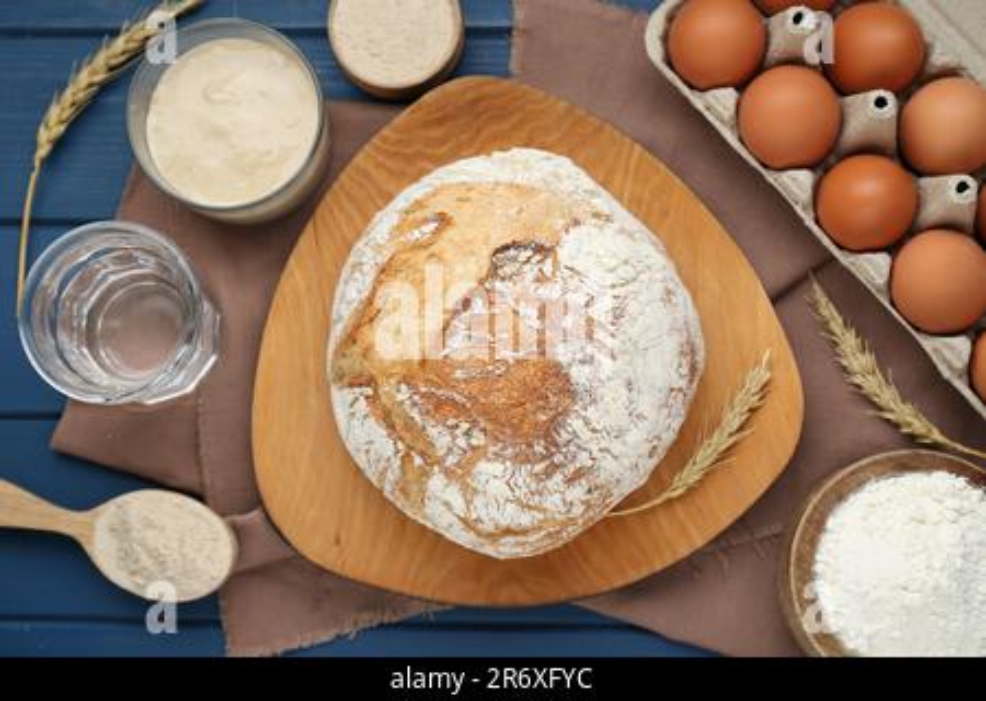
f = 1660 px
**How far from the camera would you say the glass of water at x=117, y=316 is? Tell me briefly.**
Maybe 769 mm.

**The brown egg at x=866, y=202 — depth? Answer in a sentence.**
It's roughly 706 mm from the lens.

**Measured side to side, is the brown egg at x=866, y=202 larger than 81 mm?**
no

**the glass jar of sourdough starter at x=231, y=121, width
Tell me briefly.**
86 mm wide.

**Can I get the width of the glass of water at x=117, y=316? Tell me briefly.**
Roughly 83 mm.

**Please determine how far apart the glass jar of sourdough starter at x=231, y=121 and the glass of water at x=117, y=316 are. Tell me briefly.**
Around 109 mm, point to point.

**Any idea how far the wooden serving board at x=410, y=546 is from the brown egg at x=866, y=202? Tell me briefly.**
Approximately 248 mm.

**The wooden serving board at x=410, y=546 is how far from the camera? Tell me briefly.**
Approximately 737 mm.

